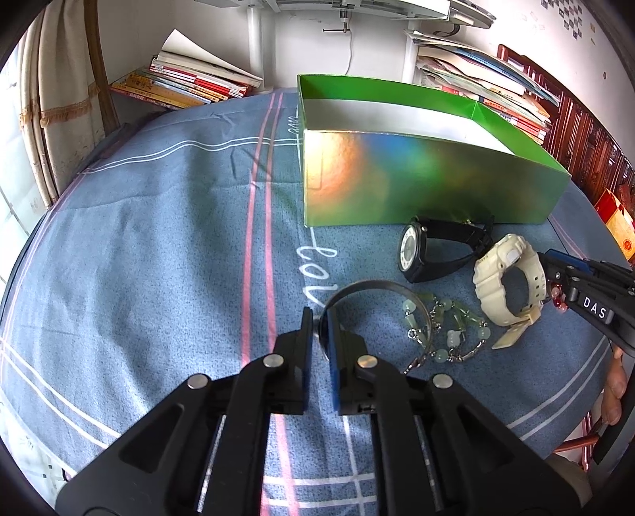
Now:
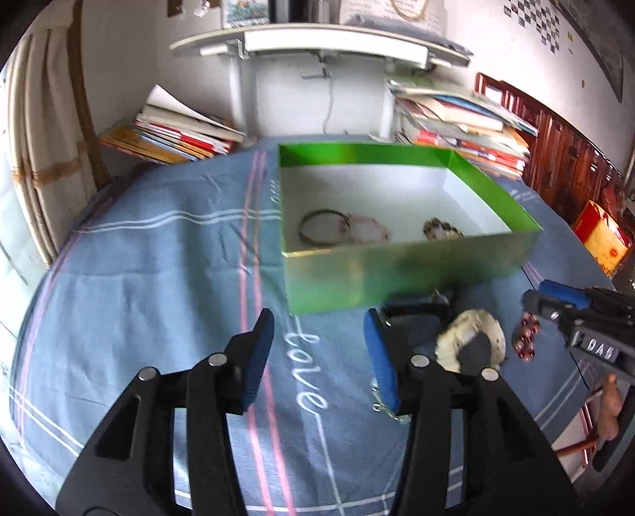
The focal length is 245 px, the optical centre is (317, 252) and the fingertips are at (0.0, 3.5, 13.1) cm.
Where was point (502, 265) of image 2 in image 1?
[530, 210]
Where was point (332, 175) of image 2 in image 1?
[354, 110]
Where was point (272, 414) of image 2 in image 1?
[272, 341]
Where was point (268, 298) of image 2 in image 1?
[279, 211]
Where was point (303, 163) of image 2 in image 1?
[325, 96]
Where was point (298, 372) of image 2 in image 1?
[310, 290]
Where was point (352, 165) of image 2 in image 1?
[374, 103]
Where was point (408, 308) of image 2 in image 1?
[440, 226]
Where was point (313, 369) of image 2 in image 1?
[328, 287]
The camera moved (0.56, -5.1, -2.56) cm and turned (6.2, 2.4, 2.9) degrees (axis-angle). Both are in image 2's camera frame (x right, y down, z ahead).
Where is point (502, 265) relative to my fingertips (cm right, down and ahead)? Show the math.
Same point in image 1: (530, 210)
Lens distortion: too large to triangulate
Depth by eye ≈ 20.7 cm
Right of the camera ≈ 19.9 cm
Down from the camera ≈ 1.4 cm
From the fingertips = (right, down, depth) - fingertips = (19.9, 1.4, 20.7) - (0.0, 3.5, 13.1) = (19.9, -2.1, 7.6) cm
Is that point where the fingertips would close? no
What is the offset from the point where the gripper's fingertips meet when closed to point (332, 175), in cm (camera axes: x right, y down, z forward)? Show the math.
Same point in image 1: (354, 110)
Lens distortion: too large to triangulate
Depth by eye ≈ 32.8 cm
Right of the camera ≈ 2.2 cm
Down from the camera ≈ -10.6 cm
From the fingertips = (right, down, depth) - fingertips = (2.2, -10.6, 32.8) - (0.0, 3.5, 13.1) = (2.2, -14.1, 19.7) cm
Is that point where the fingertips would close? no
